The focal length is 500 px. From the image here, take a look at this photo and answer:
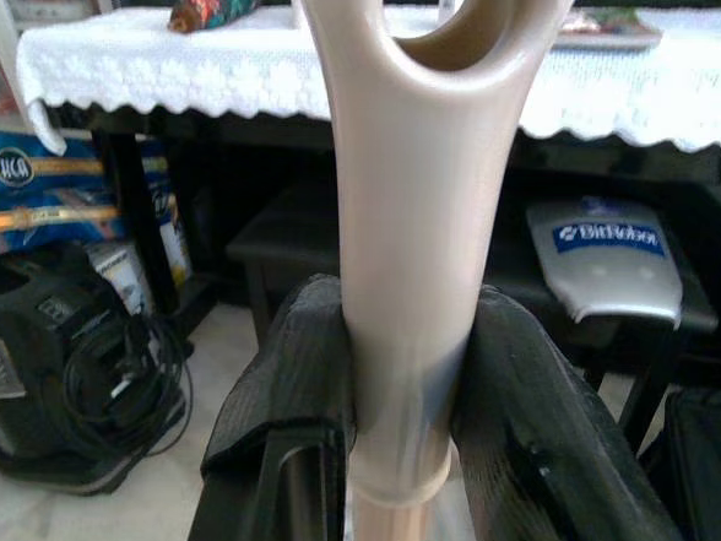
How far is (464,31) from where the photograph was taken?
0.202 feet

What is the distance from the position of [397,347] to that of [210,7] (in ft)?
2.46

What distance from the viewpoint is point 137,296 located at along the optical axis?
1112mm

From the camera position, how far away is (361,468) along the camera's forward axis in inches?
3.89

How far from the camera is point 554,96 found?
56.1 cm

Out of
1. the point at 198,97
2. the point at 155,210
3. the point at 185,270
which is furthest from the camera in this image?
the point at 185,270

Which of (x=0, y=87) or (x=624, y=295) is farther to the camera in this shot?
(x=0, y=87)

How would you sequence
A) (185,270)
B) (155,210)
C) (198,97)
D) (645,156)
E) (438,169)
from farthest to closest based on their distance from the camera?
(185,270) > (155,210) > (198,97) > (645,156) > (438,169)

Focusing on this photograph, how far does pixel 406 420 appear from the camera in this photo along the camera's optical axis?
8.4 centimetres

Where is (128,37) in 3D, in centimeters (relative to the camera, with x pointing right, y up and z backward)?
(-32.8, 32.9, -69.6)

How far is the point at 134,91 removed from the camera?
2.352ft

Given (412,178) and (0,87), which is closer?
(412,178)

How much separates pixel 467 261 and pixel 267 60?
0.65 m

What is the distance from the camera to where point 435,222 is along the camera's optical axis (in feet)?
0.21

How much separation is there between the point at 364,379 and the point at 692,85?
60.2cm

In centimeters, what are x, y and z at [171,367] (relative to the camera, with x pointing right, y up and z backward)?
(-35.0, -17.9, -92.2)

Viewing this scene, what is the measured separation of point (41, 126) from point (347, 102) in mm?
919

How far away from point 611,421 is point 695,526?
2.371 ft

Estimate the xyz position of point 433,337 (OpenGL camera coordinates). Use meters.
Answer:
(0.011, -0.010, -0.073)

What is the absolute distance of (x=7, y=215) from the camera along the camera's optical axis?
0.80 metres

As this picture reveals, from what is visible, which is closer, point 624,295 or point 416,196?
point 416,196

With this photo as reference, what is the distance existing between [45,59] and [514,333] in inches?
34.95

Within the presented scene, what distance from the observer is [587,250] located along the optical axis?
0.64 metres
